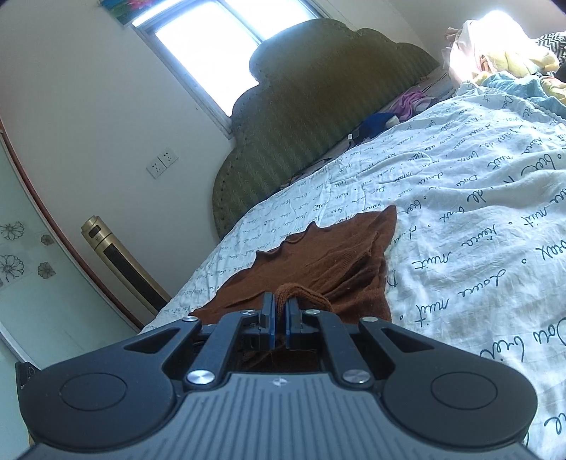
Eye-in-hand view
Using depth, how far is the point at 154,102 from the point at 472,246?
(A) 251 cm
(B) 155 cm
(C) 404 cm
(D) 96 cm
(B)
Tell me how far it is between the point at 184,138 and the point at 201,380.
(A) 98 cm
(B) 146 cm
(B)
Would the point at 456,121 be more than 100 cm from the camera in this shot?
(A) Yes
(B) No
(B)
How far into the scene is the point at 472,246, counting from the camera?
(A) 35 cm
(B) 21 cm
(B)
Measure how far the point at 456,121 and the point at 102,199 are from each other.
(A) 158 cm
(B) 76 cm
(A)
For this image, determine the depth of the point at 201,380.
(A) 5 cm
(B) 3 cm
(A)
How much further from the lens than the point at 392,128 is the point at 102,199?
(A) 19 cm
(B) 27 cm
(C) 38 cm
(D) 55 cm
(D)
